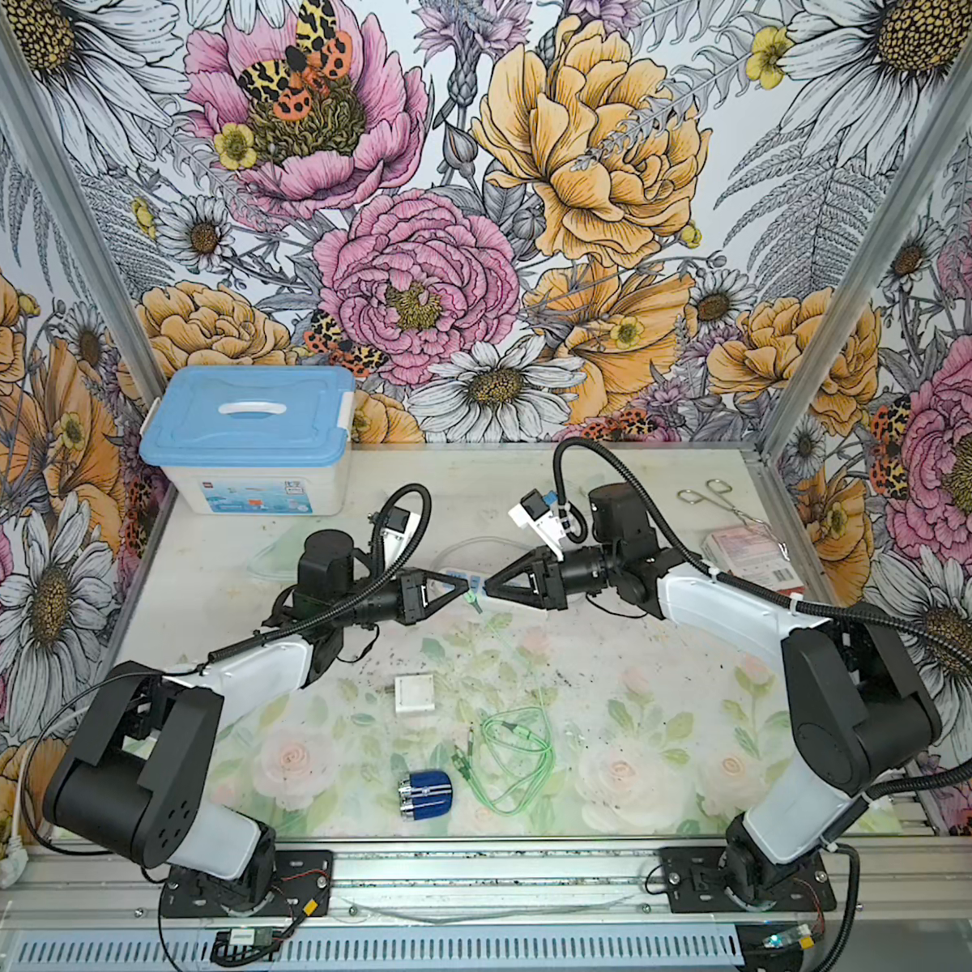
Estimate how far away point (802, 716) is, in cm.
50.0
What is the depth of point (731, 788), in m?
0.832
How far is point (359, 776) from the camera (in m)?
0.841
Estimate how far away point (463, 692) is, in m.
0.923
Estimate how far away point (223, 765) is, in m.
0.854
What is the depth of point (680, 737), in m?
0.874
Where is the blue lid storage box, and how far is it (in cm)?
(231, 462), 99.1 cm
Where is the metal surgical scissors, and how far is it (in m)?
(715, 488), 1.175 m
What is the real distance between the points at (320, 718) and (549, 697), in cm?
33.6
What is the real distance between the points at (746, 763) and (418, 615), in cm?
50.4
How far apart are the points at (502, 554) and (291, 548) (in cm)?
37.4
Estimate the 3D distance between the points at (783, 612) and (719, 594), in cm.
7.0
